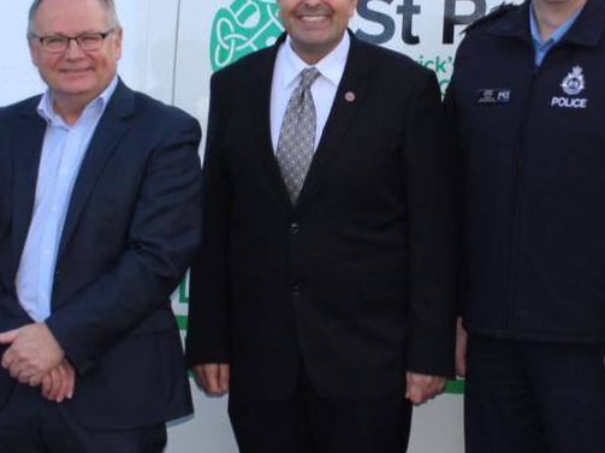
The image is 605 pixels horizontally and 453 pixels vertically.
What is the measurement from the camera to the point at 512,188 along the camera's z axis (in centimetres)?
313

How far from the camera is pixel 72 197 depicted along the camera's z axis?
311cm

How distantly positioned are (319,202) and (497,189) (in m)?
0.43

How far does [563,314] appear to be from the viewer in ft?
10.1

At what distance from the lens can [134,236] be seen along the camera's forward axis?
3.09 meters

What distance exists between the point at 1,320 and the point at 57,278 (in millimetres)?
163

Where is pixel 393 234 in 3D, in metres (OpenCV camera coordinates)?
(0.22, 0.02, 3.19)

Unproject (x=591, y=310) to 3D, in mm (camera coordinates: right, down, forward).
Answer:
(672, 196, 3084)

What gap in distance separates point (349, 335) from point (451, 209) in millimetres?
392

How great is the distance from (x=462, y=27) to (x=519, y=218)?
0.65 metres

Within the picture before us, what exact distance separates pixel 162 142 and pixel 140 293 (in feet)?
1.21

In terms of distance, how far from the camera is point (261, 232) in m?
3.23

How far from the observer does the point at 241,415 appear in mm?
3358

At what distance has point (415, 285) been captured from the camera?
316 centimetres

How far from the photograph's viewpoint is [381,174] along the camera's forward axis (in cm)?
316

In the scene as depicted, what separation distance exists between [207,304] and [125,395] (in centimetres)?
32

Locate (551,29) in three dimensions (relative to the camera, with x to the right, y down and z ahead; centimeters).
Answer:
(60, -47, 318)

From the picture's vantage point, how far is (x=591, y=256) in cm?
308
